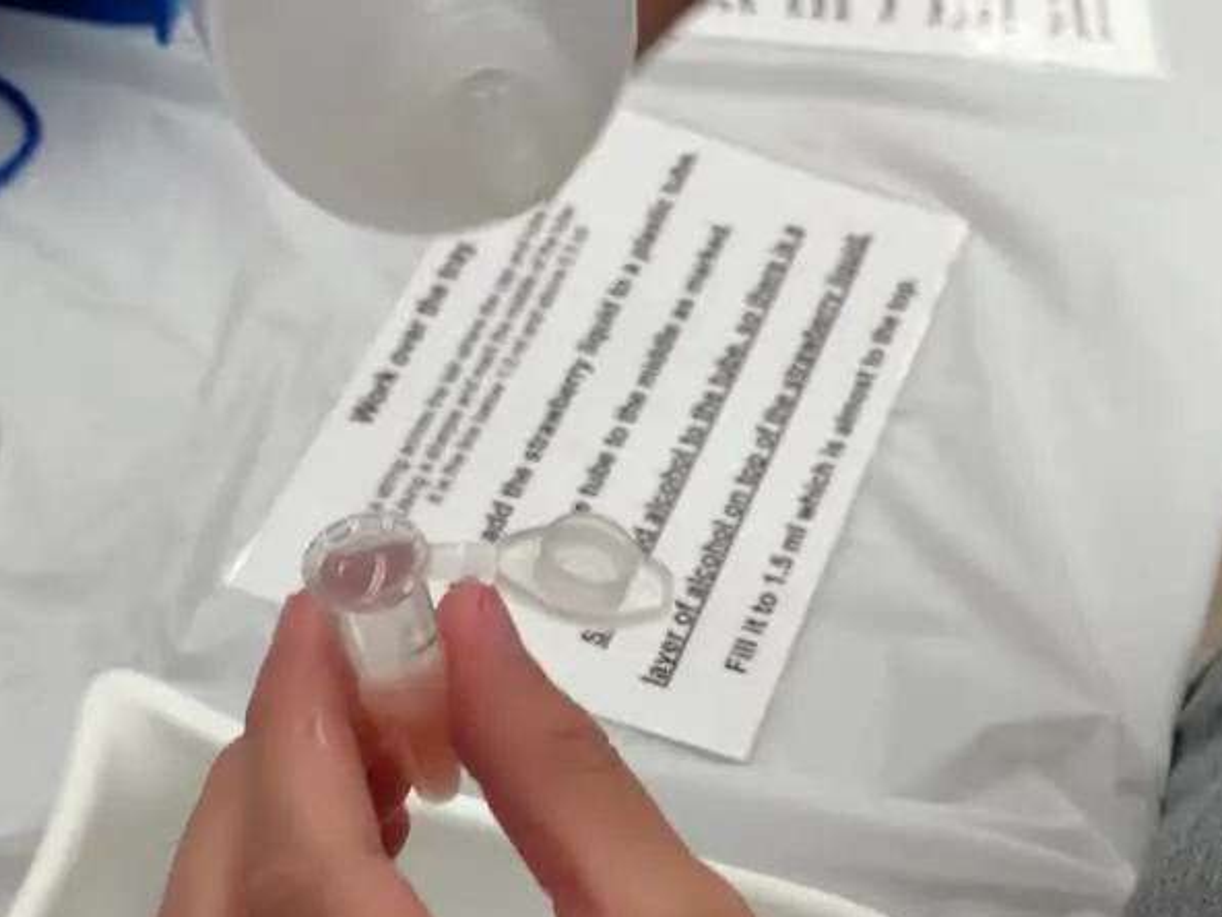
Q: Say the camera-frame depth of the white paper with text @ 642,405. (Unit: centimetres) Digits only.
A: 59.8
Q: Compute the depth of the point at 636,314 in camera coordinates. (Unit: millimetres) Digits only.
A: 615
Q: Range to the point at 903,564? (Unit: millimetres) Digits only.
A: 571
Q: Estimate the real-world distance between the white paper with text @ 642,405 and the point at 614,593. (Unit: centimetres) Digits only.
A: 5.9
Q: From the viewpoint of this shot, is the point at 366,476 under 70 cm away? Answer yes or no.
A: Yes
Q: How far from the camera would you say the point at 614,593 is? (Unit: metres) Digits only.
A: 0.562
